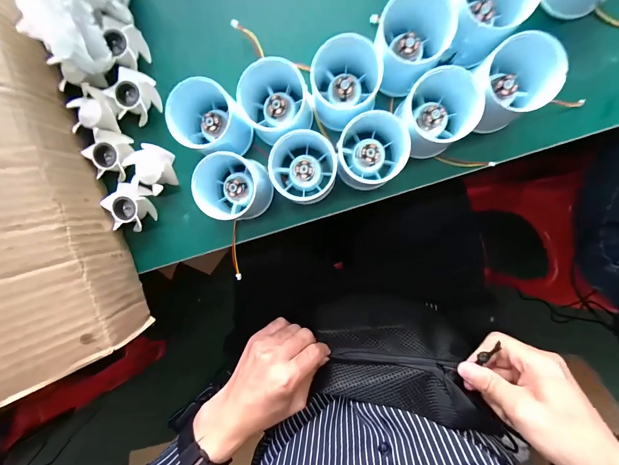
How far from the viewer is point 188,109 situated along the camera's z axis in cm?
22.9

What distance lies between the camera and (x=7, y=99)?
202 mm

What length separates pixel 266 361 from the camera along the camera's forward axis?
0.939ft

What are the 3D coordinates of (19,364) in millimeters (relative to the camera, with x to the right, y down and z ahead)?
(-199, 90, 190)

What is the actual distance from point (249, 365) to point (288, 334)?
0.172ft

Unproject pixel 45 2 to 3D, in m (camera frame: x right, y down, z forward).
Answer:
(-0.188, -0.163, 0.197)

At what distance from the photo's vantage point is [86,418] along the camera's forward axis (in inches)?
41.51

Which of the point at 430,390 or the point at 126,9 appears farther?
the point at 430,390

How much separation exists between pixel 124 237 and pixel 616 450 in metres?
0.465

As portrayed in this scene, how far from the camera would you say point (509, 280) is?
67.5 cm

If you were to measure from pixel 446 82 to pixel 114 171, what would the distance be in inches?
11.79

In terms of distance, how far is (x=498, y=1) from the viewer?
21.5cm

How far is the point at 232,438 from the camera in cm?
28.7

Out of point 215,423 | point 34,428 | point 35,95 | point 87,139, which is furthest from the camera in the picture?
point 34,428

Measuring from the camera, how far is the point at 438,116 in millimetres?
212

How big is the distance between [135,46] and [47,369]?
10.75 inches

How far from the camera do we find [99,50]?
235 mm

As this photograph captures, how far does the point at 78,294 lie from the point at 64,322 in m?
0.022

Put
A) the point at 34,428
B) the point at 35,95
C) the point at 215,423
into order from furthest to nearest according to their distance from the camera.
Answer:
the point at 34,428 > the point at 215,423 > the point at 35,95

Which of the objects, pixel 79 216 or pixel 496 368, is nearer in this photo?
pixel 79 216

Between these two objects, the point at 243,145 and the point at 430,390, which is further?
the point at 430,390

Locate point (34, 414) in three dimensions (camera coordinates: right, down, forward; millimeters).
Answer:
(-766, 507, 770)

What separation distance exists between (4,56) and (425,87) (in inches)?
13.02
